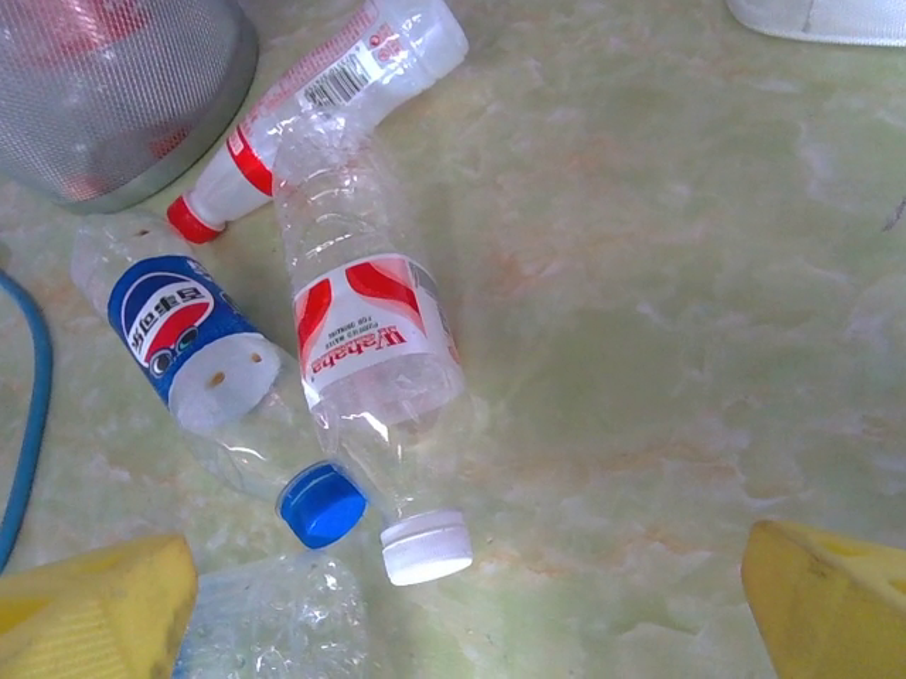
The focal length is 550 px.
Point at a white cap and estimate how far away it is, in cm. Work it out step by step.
Position in the image: (426, 546)
Endpoints: (384, 557), (469, 536)
Span in the image = sqrt((469 - 384)^2 + (557 - 536)^2) = 88 px
Physical span ≈ 3.1 cm
Distance = focal length * physical span / span in the image = 550 * 3.1 / 88 = 19.4 cm
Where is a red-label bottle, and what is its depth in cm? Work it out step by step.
Position in the image: (371, 355)
Endpoints: (300, 369), (446, 322)
Span in the image = sqrt((446 - 300)^2 + (369 - 322)^2) = 153 px
Physical span ≈ 6.2 cm
Distance = focal length * physical span / span in the image = 550 * 6.2 / 153 = 22.3 cm
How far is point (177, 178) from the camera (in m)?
0.393
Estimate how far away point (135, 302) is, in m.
0.267
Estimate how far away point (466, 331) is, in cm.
26.8
